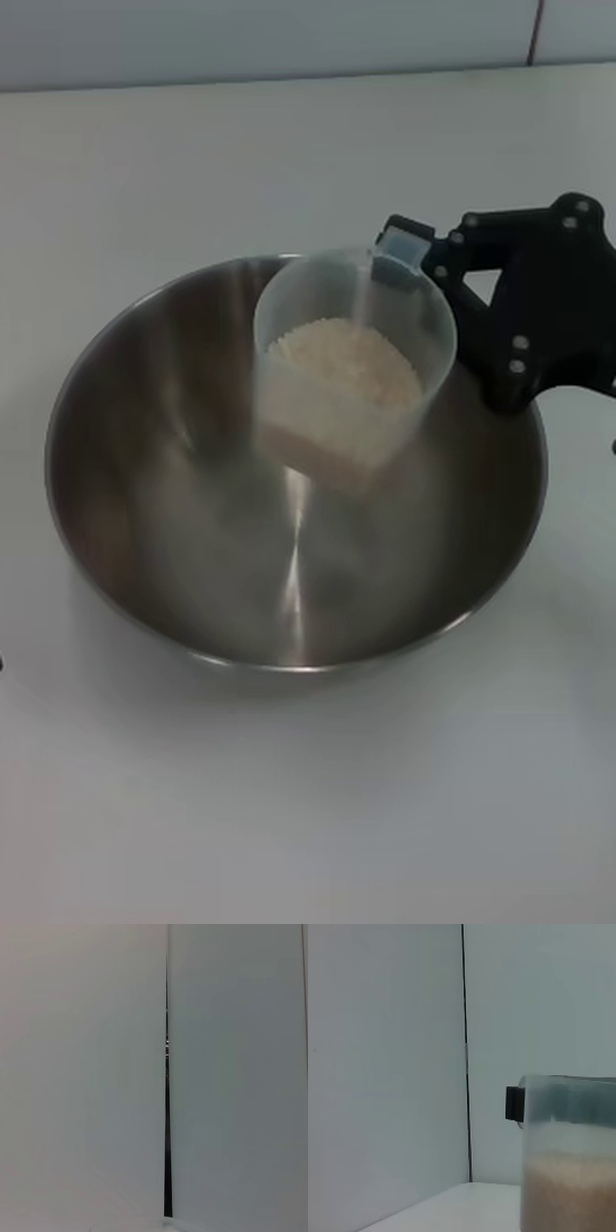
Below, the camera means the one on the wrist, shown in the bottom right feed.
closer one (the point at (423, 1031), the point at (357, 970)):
The point at (357, 970).
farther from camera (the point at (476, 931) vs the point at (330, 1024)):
The point at (476, 931).
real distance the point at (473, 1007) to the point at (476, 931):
0.11 m.
